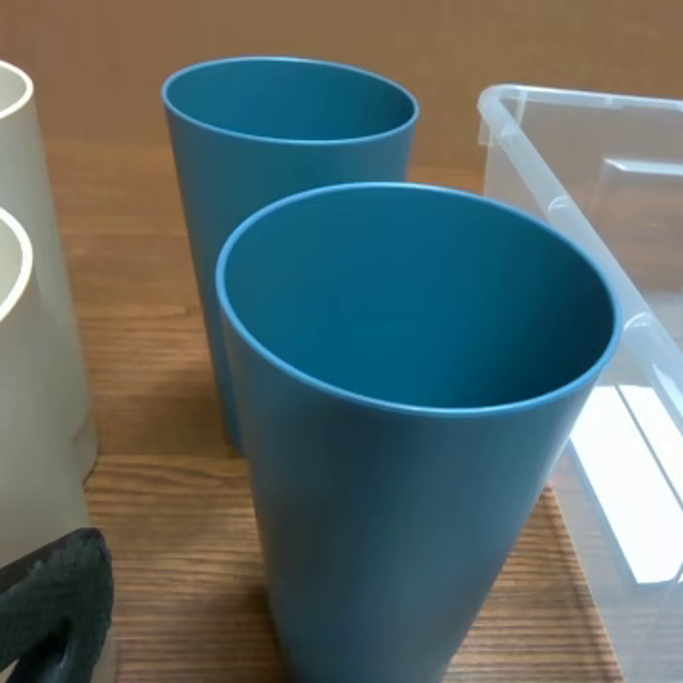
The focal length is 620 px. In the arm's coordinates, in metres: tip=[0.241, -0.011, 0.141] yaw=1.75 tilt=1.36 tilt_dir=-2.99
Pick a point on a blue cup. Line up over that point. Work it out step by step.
Blue cup: pixel (422, 315)
Going straight down, the gripper lands: below the picture
Error right in the picture ≈ 0.005 m
Error up in the picture ≈ 0.108 m
Picture right, in the arm's axes = (cos(yaw), sin(yaw)) = (cos(1.75), sin(1.75)) = (-0.178, 0.984)
Picture up, in the arm's axes = (-sin(yaw), cos(yaw)) = (-0.984, -0.178)
Move = error right * picture right + error up * picture up = 0.005 * (-0.178, 0.984) + 0.108 * (-0.984, -0.178) = (-0.107, -0.014) m
Target = tip + move = (0.241, -0.011) + (-0.107, -0.014) = (0.134, -0.025) m
Distance to move = sqrt((-0.107)^2 + (-0.014)^2) = 0.108 m
Lined up to begin with (within 0.02 m)? 0.108 >= 0.02, so no
